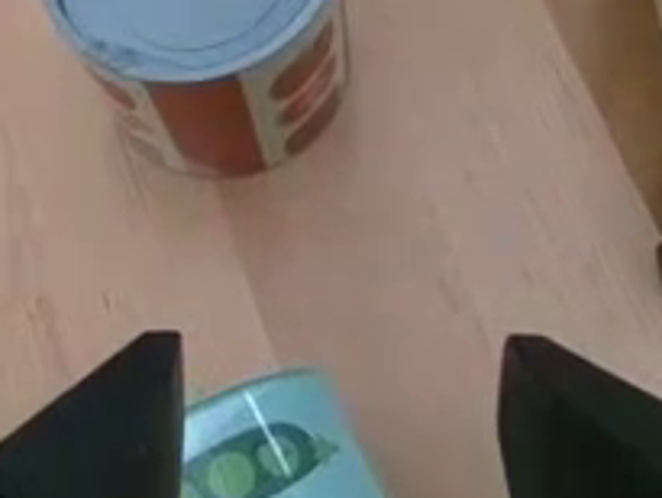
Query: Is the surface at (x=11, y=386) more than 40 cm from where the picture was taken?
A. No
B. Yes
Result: A
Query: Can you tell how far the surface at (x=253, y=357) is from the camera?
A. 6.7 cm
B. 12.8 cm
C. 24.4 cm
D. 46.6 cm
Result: C
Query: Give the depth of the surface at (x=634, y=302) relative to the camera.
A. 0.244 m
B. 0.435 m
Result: A
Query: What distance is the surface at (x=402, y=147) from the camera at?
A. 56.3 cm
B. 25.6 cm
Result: B
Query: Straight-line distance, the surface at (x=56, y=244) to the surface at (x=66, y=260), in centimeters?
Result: 0.5 cm
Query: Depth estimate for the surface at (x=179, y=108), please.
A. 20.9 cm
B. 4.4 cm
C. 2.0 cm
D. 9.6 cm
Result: A
